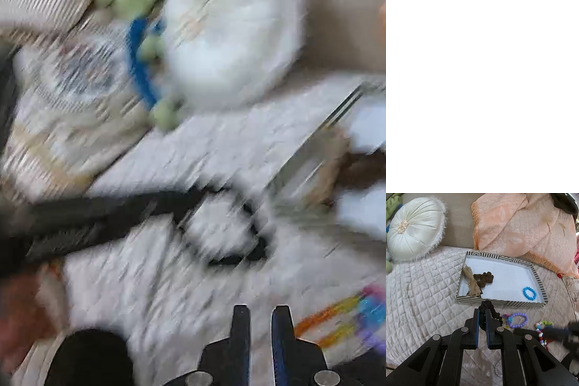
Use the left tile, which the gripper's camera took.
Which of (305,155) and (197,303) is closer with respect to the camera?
(197,303)

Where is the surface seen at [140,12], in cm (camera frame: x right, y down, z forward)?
(-15.8, -47.9, 75.8)

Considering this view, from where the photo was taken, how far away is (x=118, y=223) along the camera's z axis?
13.0cm

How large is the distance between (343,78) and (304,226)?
349 millimetres

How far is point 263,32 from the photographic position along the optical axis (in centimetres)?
47.7

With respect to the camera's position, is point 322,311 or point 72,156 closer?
point 322,311

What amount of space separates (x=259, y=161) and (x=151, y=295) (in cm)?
22.3

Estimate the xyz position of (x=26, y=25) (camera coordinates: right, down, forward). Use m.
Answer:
(-0.469, -0.458, 0.707)

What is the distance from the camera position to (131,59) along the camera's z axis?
732mm

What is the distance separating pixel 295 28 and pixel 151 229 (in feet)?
1.27

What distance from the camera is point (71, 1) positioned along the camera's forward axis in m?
0.71

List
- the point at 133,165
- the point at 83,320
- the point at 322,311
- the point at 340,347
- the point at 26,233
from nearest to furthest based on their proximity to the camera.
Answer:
the point at 26,233, the point at 340,347, the point at 322,311, the point at 83,320, the point at 133,165

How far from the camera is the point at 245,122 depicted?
535 mm

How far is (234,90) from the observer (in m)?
0.56

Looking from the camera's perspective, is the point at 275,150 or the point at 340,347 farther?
the point at 275,150

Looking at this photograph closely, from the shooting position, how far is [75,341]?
13.28 inches

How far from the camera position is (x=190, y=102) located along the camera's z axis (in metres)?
0.68

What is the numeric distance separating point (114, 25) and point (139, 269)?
2.268ft

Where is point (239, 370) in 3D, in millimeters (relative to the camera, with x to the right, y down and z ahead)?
(11, 50, 80)

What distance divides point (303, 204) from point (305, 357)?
0.21 m

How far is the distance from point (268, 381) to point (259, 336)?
4.2 cm

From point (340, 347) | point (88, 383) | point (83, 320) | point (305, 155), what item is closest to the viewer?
point (340, 347)

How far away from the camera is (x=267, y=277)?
282 mm
